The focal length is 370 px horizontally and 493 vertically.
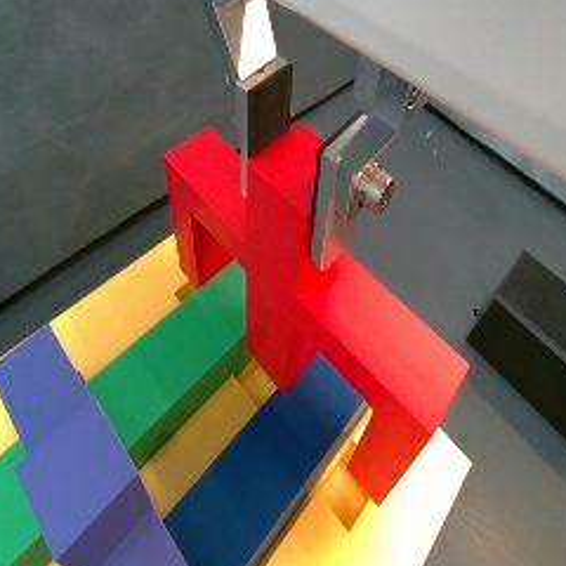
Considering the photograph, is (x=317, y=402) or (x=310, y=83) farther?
(x=310, y=83)

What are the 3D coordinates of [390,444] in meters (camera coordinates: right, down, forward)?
(0.043, 0.048, 0.148)

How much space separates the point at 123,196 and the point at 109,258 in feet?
0.151

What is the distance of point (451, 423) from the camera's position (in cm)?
29.8

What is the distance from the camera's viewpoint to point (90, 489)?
0.123 meters

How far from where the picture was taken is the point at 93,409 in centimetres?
13.4

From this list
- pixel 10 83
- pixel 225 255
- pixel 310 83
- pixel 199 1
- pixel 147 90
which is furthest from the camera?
pixel 310 83

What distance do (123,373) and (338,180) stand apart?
150 millimetres

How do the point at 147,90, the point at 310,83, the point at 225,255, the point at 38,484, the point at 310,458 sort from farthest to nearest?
1. the point at 310,83
2. the point at 147,90
3. the point at 225,255
4. the point at 310,458
5. the point at 38,484

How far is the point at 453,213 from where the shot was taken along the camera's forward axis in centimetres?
42.7

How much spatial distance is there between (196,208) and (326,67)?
1.234 ft

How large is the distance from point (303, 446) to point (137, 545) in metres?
0.083

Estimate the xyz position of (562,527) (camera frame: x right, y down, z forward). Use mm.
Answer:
(201, 132, 270)

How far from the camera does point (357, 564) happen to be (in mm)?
191

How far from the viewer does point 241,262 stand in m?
0.175

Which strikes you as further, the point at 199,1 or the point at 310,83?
the point at 310,83

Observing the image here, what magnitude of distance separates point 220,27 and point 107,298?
178 millimetres

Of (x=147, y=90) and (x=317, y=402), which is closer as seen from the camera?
(x=317, y=402)

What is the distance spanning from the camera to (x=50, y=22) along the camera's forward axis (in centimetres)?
30.0

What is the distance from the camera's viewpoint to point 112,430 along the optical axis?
0.132 meters

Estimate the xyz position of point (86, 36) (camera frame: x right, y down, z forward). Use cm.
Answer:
(-17.3, -16.2, 31.6)

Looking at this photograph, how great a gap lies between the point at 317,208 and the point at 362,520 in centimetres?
14.5

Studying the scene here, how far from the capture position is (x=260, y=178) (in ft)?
0.450
